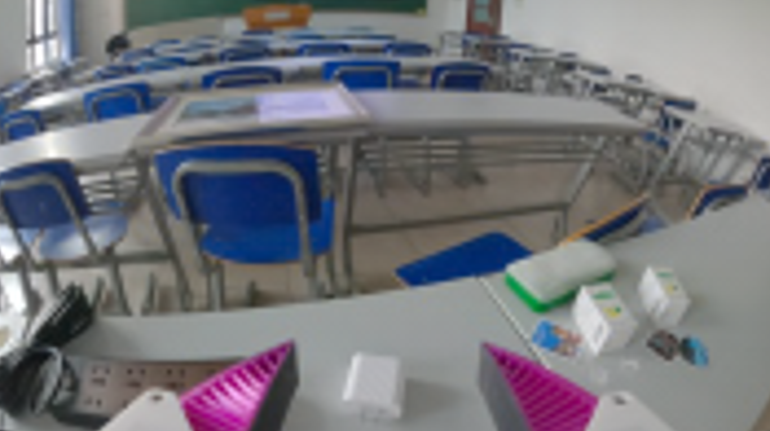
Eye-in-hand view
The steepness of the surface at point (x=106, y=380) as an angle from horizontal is 6 deg.
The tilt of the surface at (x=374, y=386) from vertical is 79 deg.
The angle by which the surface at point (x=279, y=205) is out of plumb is 7 deg.
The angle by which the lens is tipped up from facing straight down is 59 deg.
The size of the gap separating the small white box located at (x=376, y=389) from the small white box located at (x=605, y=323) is 21 centimetres.
